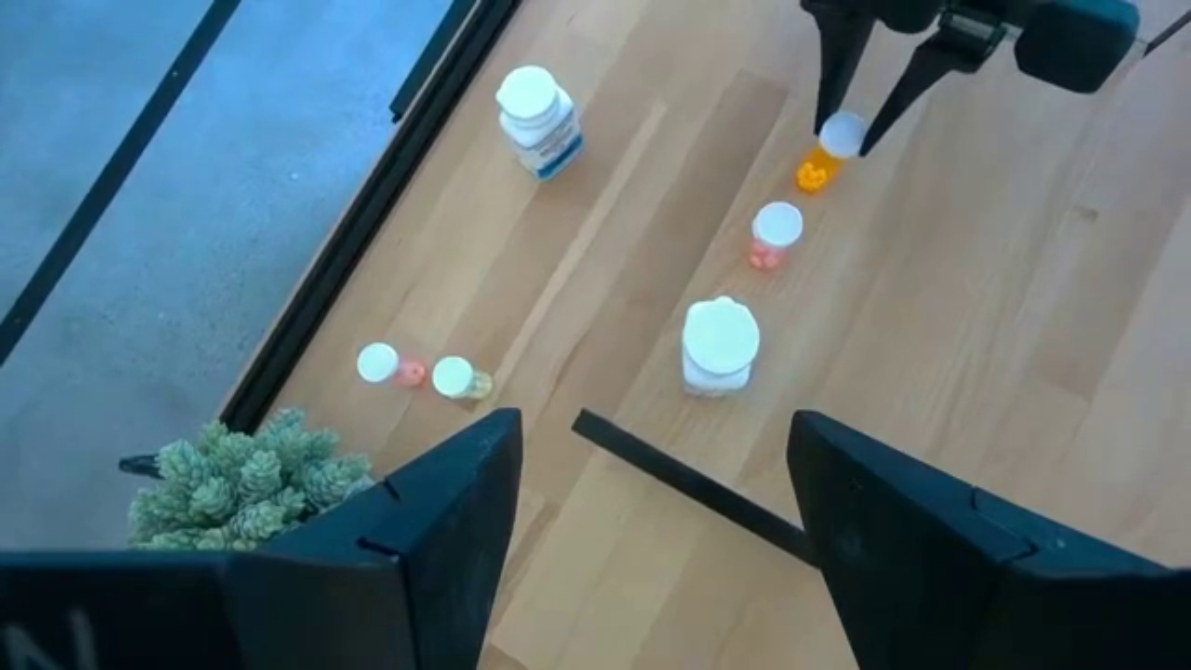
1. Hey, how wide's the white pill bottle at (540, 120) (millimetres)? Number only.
50
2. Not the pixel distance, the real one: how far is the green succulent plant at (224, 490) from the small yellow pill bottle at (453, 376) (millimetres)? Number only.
144
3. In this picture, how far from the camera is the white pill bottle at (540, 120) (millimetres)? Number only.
412
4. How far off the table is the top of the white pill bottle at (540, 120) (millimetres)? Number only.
41
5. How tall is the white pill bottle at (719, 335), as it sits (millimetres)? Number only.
85
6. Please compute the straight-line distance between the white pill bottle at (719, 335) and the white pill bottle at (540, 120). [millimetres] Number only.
204
